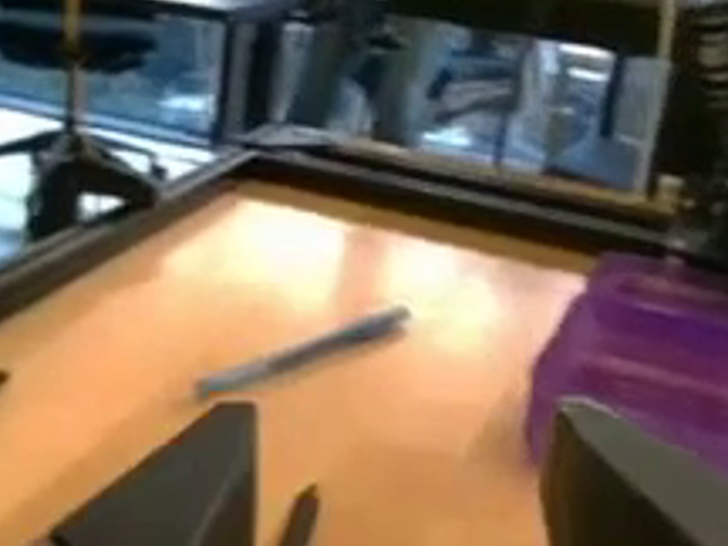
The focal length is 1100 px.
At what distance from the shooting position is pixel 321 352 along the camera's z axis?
0.56 meters

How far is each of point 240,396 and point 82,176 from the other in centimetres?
26.4

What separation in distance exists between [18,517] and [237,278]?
24.9 cm

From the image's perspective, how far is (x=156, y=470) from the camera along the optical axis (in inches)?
3.35

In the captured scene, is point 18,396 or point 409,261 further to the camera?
point 409,261

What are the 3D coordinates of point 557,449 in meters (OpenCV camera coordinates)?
(0.017, 0.016, 0.100)

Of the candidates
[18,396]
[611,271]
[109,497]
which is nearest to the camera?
[109,497]

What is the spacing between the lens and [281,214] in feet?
2.40

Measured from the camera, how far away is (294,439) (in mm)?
479

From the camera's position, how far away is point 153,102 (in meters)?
2.69

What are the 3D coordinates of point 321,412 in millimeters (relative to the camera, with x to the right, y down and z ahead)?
(-21, 64, 505)

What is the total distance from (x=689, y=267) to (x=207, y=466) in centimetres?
59.9

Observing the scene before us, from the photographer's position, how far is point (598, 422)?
0.10 metres

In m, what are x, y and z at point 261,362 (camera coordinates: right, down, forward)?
(-0.051, 0.043, 0.533)

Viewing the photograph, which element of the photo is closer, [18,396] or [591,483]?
[591,483]

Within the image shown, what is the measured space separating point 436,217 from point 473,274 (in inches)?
3.62

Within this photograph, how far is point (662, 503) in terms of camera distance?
0.266 ft

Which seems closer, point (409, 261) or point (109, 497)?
point (109, 497)

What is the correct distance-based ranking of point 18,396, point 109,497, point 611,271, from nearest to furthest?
point 109,497, point 18,396, point 611,271

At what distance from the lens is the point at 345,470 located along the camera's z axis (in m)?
0.46

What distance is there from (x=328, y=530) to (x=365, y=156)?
0.42 m

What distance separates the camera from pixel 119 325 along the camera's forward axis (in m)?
0.55
